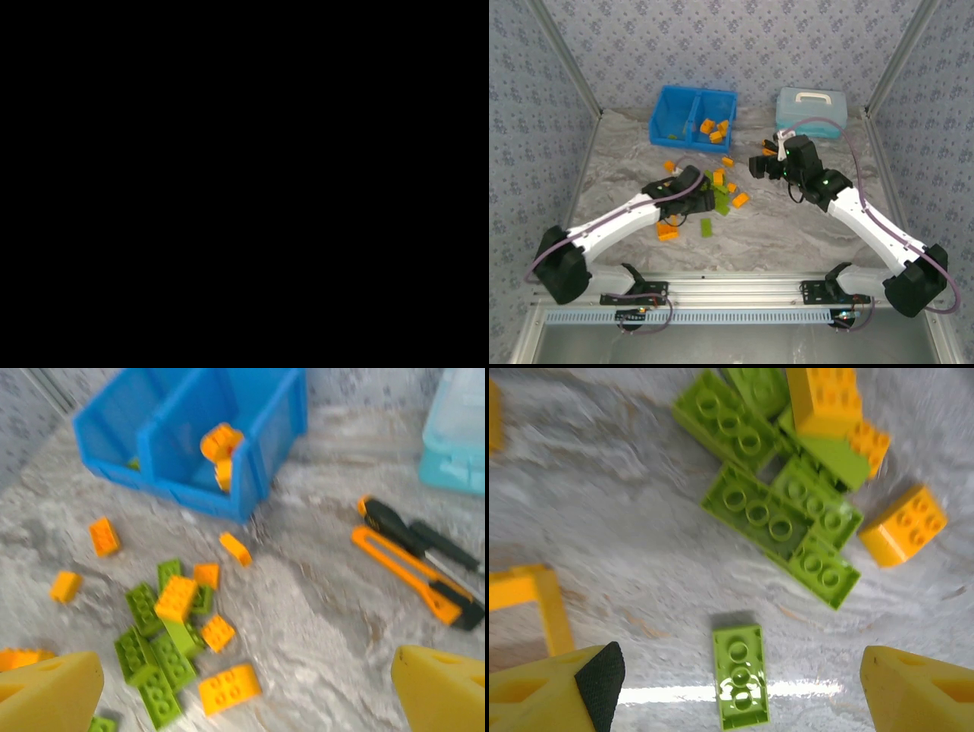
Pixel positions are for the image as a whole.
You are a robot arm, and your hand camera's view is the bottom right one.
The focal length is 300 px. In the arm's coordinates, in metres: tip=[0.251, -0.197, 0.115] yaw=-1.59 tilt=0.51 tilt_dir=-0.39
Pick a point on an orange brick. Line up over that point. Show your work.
Orange brick: pixel (823, 398)
Spot straight below the gripper: (708, 607)
Gap right in the picture ≈ 0.054 m
Gap up in the picture ≈ 0.115 m
Picture right, in the arm's axes = (cos(yaw), sin(yaw)) = (cos(-1.59), sin(-1.59)) = (-0.019, -1.000)
Picture up, in the arm's axes = (-sin(yaw), cos(yaw)) = (1.000, -0.019)
Move = gap right * picture right + gap up * picture up = 0.054 * (-0.019, -1.000) + 0.115 * (1.000, -0.019) = (0.114, -0.056) m
Target = tip + move = (0.251, -0.197) + (0.114, -0.056) = (0.365, -0.253) m
Distance to move = sqrt(0.114^2 + (-0.056)^2) = 0.127 m
Lined up already (within 0.02 m)? 0.127 >= 0.02, so no
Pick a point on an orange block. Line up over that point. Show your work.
Orange block: pixel (904, 522)
Spot straight below the gripper: (708, 607)
Gap right in the picture ≈ 0.131 m
Gap up in the picture ≈ 0.056 m
Picture right, in the arm's axes = (cos(yaw), sin(yaw)) = (cos(-1.59), sin(-1.59)) = (-0.019, -1.000)
Picture up, in the arm's axes = (-sin(yaw), cos(yaw)) = (1.000, -0.019)
Move = gap right * picture right + gap up * picture up = 0.131 * (-0.019, -1.000) + 0.056 * (1.000, -0.019) = (0.054, -0.132) m
Target = tip + move = (0.251, -0.197) + (0.054, -0.132) = (0.305, -0.329) m
Distance to move = sqrt(0.054^2 + (-0.132)^2) = 0.143 m
Lined up already (within 0.02 m)? 0.143 >= 0.02, so no
